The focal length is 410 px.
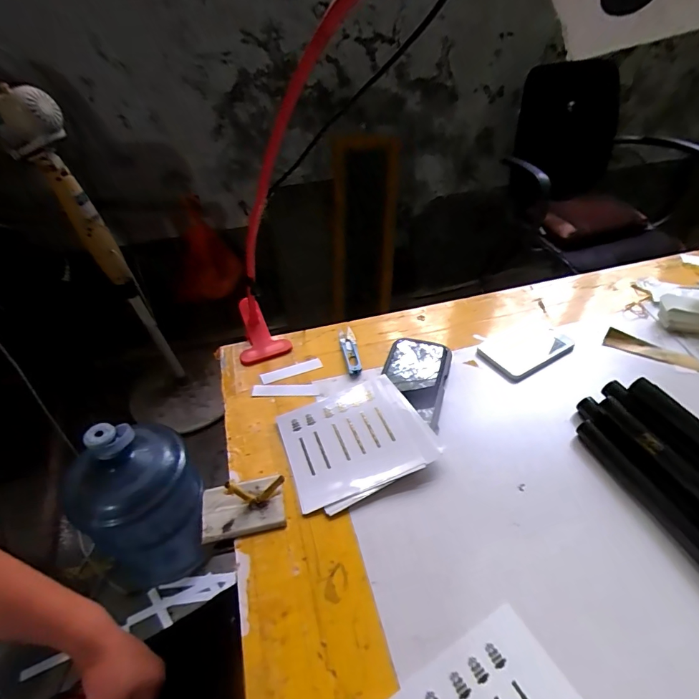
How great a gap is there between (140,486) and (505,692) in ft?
2.534

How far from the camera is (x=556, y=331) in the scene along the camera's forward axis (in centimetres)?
59.2

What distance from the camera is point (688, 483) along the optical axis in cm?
39.1

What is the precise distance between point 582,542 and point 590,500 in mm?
49

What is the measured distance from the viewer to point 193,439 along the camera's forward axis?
4.350ft

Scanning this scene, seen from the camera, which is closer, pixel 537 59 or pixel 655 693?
pixel 655 693

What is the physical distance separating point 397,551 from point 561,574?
145mm

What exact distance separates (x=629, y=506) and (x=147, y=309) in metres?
1.223

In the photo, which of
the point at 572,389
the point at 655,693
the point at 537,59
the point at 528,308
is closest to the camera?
the point at 655,693

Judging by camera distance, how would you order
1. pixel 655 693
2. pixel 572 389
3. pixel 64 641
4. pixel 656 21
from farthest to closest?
pixel 572 389 > pixel 64 641 > pixel 655 693 > pixel 656 21

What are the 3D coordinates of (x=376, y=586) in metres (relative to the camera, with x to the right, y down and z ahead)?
(0.024, 0.208, 0.361)

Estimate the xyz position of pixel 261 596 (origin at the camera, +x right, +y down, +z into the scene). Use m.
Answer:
(-0.076, 0.214, 0.357)

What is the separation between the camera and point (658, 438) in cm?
41.0

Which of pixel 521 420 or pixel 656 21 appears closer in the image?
pixel 656 21

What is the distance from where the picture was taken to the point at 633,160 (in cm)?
153.8

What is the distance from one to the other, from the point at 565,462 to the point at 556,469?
0.053 feet

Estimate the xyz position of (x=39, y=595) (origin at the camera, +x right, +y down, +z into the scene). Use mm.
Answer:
(-293, 232, 387)

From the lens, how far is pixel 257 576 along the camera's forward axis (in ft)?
1.215

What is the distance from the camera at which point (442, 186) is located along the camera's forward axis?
4.979 feet

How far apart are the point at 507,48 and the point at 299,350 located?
1.244m

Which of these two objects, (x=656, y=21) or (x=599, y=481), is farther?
(x=599, y=481)

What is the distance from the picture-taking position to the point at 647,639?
329mm

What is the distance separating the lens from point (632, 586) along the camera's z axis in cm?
35.9
